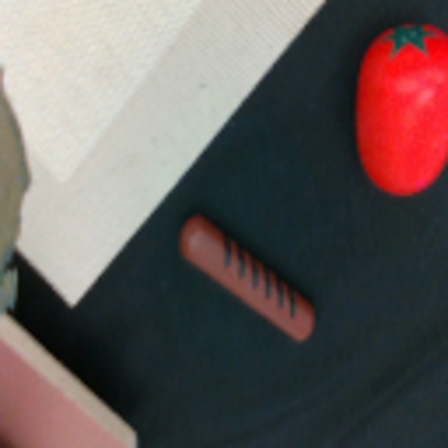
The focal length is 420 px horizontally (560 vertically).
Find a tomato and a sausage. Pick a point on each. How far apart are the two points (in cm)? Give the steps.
Tomato: at (404, 110), depth ≈ 24.8 cm
Sausage: at (250, 278), depth ≈ 29.0 cm
Difference across the image ≈ 11.5 cm
Depth difference = 29.0 - 24.8 = 4.2 cm
Straight-line distance = √(difference across the image² + depth difference²) = √(11.5² + 4.2²) = 12.2 cm
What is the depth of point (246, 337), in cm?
31.4
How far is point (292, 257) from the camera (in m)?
0.302
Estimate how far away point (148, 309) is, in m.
0.302
